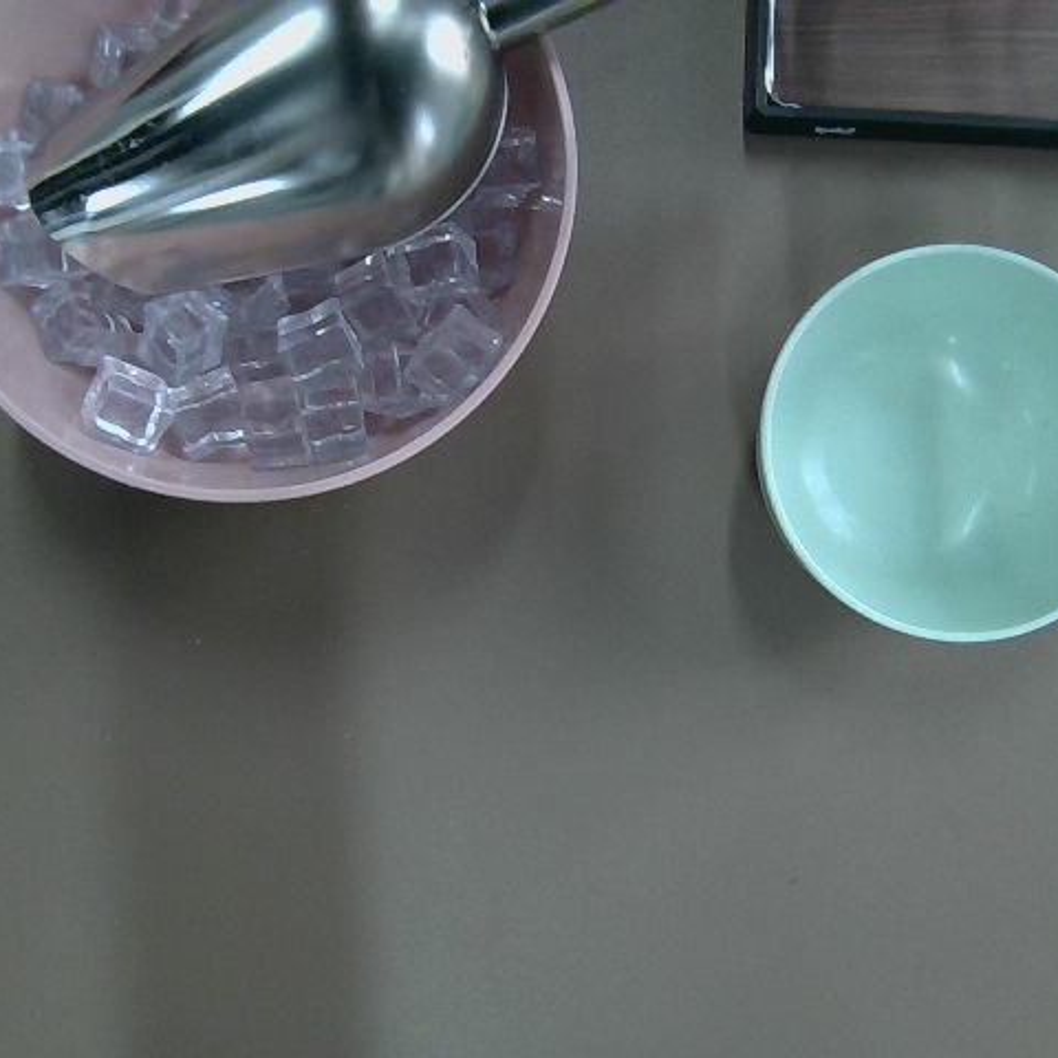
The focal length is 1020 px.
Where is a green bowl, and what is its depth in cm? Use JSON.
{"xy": [957, 424], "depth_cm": 39.0}
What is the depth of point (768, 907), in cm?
38.8
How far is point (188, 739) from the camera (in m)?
0.384
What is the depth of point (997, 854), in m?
0.392
